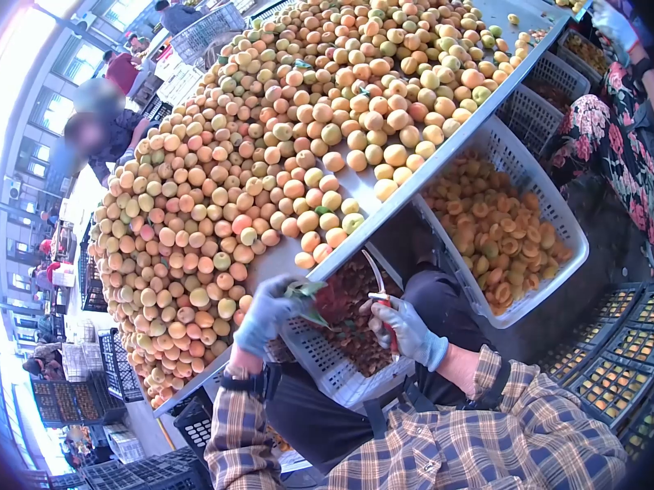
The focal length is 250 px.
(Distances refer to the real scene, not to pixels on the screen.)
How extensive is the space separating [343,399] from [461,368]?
436 mm

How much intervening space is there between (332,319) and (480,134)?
0.788 metres

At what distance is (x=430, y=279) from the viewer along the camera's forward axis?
0.389 meters

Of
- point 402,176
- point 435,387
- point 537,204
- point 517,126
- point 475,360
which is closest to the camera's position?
point 475,360

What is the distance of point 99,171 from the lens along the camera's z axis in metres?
1.001

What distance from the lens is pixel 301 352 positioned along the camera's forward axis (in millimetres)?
674

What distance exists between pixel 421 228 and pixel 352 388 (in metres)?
0.557

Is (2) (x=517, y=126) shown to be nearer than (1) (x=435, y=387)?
No

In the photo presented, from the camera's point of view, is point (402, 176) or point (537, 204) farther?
point (537, 204)

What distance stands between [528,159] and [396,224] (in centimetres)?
49.0

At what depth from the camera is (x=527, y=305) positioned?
44.7 cm

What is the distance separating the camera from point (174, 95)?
149.7 centimetres

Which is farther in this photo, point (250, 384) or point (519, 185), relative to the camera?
point (519, 185)

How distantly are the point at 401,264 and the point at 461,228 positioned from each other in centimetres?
34.7

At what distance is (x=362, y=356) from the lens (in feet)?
2.733

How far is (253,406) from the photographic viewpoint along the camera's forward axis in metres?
0.313

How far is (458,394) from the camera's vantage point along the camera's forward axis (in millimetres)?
330

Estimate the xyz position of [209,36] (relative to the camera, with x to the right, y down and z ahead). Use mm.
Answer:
(-835, -1483, 1175)

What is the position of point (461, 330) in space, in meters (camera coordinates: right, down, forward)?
(0.228, 0.145, 0.365)

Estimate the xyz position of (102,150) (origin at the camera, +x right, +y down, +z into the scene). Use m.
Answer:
(-1.346, -0.557, 0.969)

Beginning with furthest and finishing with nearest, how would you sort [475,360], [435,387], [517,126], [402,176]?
[517,126] > [402,176] > [435,387] > [475,360]

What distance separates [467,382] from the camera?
11.96 inches

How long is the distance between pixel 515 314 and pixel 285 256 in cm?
57.8
